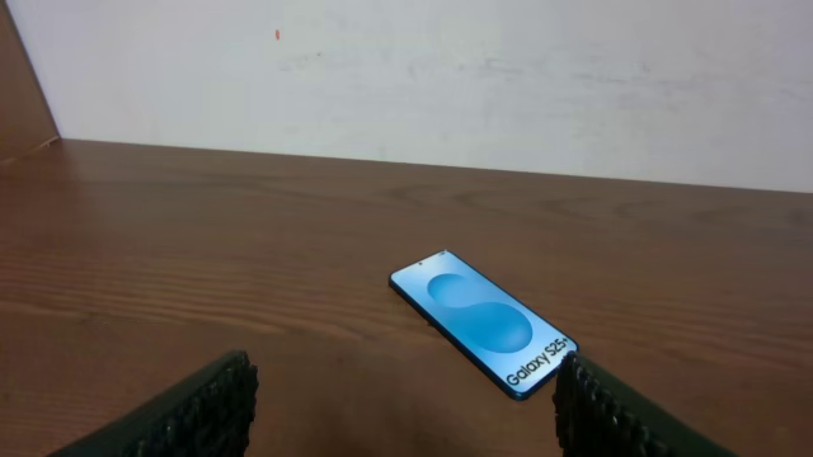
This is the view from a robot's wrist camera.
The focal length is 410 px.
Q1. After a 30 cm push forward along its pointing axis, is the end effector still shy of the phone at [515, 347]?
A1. no

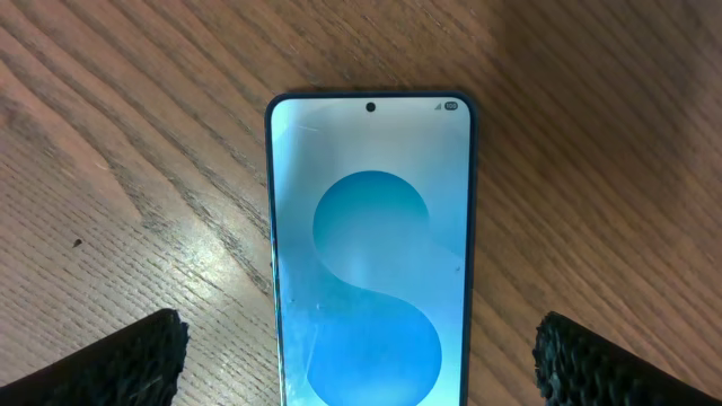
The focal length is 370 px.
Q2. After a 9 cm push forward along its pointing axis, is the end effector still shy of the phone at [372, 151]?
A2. no

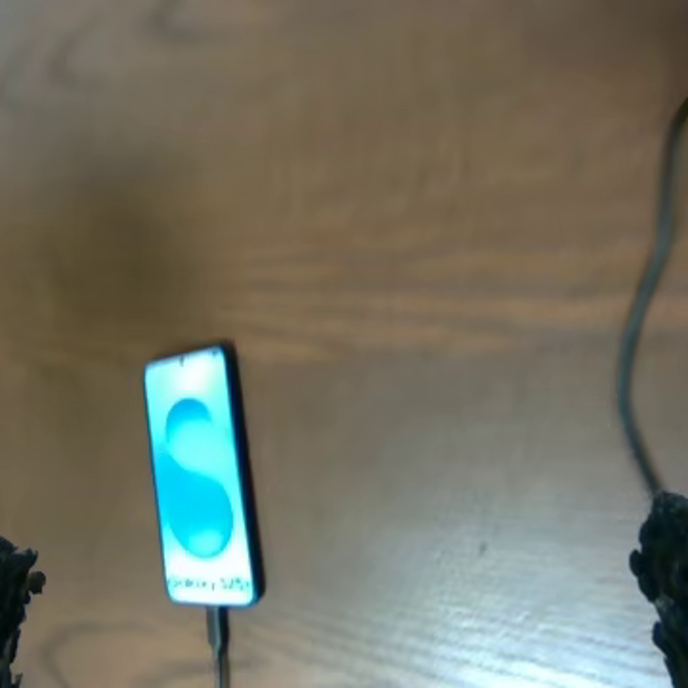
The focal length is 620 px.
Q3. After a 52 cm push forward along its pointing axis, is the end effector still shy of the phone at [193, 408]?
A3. no

